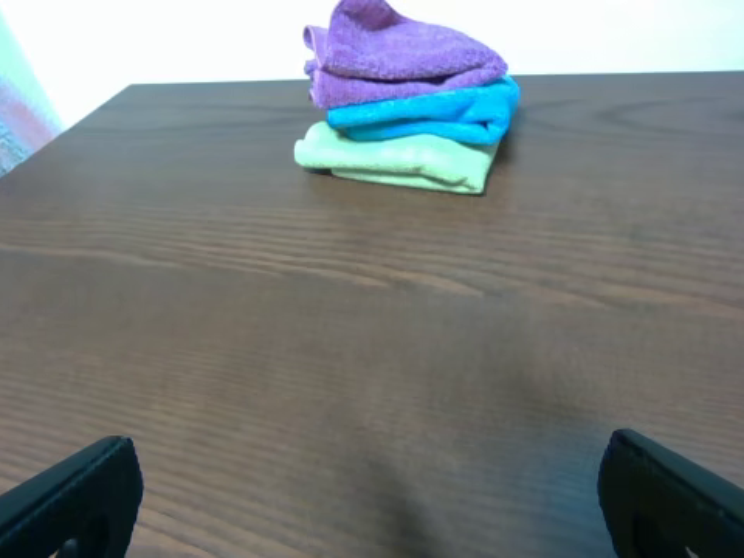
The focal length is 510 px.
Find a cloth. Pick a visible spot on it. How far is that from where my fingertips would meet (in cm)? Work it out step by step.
Where the fingertips would meet: at (355, 458), depth ~ 9.5 cm
Cloth: at (420, 161), depth ~ 38.4 cm
Ahead = object depth - fingertip depth = 38.4 - 9.5 = 28.9 cm
Right of the fingertips ~ 4.7 cm
Down from the fingertips ~ -12.4 cm
Distance = sqrt(ahead**2 + right**2 + down**2) = sqrt(28.9**2 + 4.7**2 + (-12.4)**2) = 31.8 cm
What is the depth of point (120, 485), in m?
0.094
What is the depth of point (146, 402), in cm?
28.8
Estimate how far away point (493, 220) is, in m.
0.369
